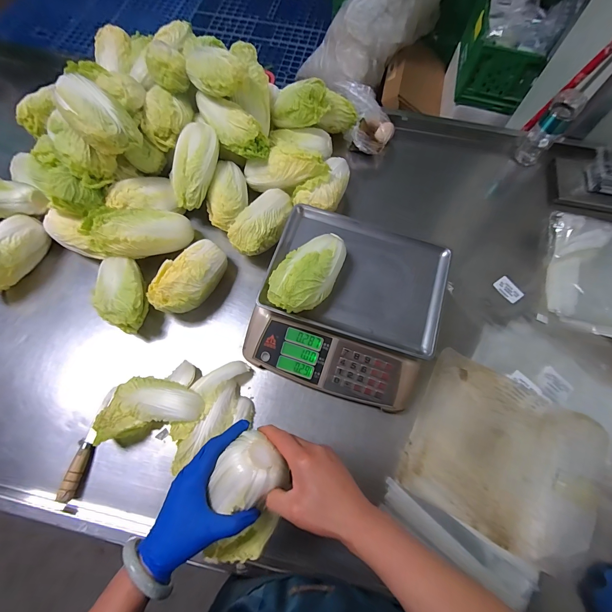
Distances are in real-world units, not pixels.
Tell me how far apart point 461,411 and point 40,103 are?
1.155 metres

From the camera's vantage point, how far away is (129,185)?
0.661 meters

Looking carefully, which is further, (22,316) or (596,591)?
(22,316)

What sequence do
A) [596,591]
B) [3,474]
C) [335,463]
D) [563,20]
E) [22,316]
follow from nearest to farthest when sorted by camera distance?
1. [335,463]
2. [596,591]
3. [3,474]
4. [22,316]
5. [563,20]

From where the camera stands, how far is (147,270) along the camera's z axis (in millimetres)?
659

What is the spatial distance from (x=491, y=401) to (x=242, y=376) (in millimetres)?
471

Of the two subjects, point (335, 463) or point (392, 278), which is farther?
point (392, 278)

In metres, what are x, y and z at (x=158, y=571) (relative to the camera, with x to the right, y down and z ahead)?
(-0.149, 0.268, 0.322)

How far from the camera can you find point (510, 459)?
56.1 cm

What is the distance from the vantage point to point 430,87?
4.309 feet

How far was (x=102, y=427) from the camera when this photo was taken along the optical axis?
54.6cm

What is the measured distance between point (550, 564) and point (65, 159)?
107.2 cm

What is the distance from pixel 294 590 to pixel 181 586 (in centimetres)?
91.0

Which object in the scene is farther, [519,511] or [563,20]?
[563,20]

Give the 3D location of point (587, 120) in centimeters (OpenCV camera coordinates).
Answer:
(65.5, -43.2, 73.8)

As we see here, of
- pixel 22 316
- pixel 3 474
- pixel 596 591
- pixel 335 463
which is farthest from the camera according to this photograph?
pixel 22 316

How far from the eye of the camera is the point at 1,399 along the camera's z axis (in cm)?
58.6

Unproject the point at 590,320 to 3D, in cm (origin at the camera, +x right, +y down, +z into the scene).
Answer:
(56.2, 2.9, 62.8)

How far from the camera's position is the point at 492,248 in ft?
3.194

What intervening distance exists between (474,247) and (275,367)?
2.642 ft

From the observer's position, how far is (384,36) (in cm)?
115.8

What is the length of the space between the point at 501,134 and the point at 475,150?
7.8 centimetres

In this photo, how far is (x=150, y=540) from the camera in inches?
13.16
